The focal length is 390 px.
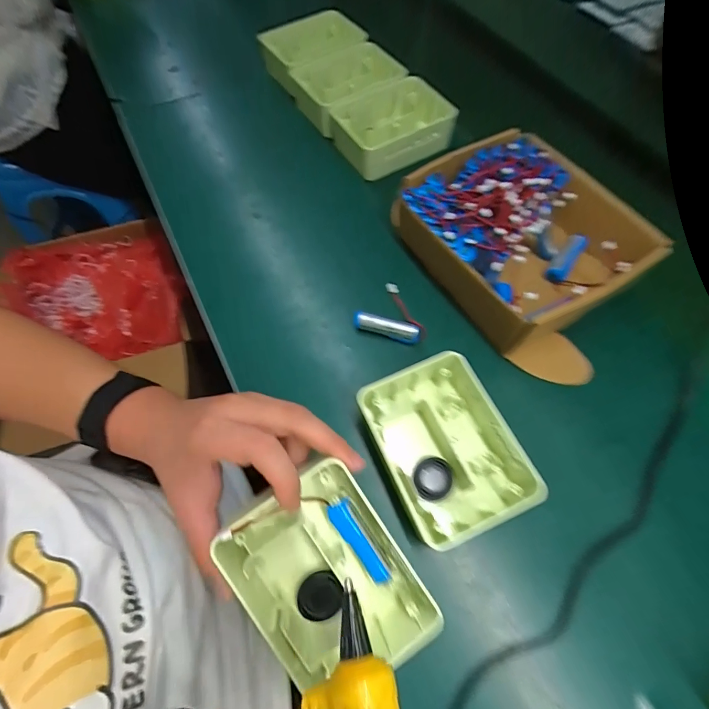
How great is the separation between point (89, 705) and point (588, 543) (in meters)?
0.381

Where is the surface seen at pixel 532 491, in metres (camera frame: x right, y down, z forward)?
(0.141, 0.109, 0.306)

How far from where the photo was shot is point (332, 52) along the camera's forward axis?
58.4 centimetres

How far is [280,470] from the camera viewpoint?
0.825 feet

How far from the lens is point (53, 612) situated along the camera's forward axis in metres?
0.253

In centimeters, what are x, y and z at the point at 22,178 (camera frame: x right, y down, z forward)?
(-90.3, -47.8, 104.9)

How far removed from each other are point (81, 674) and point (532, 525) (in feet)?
1.139

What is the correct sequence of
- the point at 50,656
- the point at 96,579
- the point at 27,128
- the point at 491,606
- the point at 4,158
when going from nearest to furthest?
the point at 50,656 → the point at 96,579 → the point at 491,606 → the point at 27,128 → the point at 4,158

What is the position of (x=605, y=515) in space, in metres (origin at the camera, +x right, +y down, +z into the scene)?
(0.218, 0.140, 0.336)

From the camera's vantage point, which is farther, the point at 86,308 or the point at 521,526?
the point at 86,308

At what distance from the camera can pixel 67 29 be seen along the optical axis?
85.2 centimetres

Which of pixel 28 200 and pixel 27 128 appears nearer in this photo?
pixel 27 128

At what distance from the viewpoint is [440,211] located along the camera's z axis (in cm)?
40.3

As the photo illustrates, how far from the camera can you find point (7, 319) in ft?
1.124

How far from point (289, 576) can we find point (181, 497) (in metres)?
0.103

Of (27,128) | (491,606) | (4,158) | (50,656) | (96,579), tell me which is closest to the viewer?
(50,656)

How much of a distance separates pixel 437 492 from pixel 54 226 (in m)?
1.373

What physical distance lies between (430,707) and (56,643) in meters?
0.262

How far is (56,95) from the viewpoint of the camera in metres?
0.851

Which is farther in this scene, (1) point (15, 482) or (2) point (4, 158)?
(2) point (4, 158)

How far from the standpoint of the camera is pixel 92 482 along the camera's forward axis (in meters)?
0.367

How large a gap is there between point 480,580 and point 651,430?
0.689ft

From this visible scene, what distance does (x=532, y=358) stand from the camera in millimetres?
402
